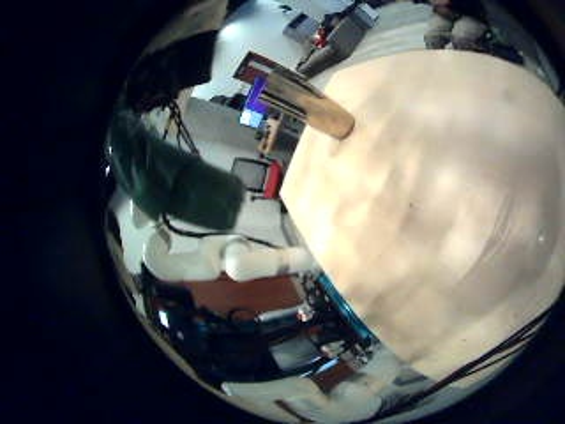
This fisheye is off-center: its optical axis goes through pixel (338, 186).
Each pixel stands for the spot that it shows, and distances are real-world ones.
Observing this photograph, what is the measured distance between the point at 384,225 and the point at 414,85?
36.0 centimetres

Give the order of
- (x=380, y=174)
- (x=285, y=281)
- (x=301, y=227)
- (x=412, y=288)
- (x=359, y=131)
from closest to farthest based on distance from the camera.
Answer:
(x=412, y=288)
(x=380, y=174)
(x=359, y=131)
(x=301, y=227)
(x=285, y=281)

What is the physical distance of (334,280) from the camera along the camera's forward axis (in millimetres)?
329

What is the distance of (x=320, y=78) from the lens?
252.7cm

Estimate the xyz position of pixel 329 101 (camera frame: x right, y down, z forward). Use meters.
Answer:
(-0.029, -0.234, 0.325)

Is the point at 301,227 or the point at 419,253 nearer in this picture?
the point at 419,253

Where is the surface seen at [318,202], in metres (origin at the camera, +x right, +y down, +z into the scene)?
(-0.073, 0.053, 0.450)

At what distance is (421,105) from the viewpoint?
24.5 cm

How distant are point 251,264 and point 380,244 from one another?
35.6 cm

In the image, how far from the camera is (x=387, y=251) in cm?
24.8

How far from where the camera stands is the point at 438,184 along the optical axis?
8.05 inches

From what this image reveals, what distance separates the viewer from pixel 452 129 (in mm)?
193

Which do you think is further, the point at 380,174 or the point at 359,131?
the point at 359,131

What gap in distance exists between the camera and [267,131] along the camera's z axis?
1455 millimetres

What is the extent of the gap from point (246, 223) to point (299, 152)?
75.63 inches

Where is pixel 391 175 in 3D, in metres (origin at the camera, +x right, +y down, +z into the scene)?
(0.112, -0.024, 0.279)

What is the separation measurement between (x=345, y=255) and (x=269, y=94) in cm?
43.9

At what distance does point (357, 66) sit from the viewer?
1.478 ft

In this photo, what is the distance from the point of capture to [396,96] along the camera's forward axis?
297 millimetres

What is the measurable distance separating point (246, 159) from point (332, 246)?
6.633 ft

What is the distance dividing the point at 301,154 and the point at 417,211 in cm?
56.4

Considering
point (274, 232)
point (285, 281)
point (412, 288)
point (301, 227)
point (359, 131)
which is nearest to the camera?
point (412, 288)

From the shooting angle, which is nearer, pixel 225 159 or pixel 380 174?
pixel 380 174
